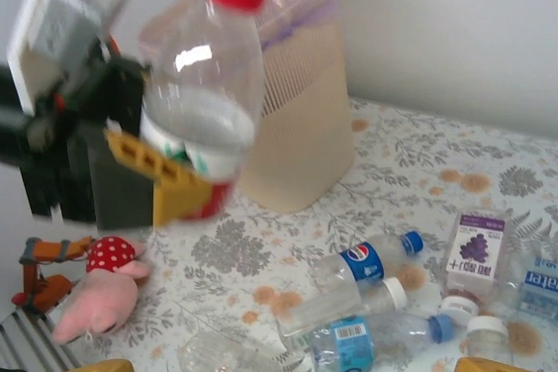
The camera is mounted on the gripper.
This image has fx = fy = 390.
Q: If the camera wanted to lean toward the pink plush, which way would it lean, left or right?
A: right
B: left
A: B
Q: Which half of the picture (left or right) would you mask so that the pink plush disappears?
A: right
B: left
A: B
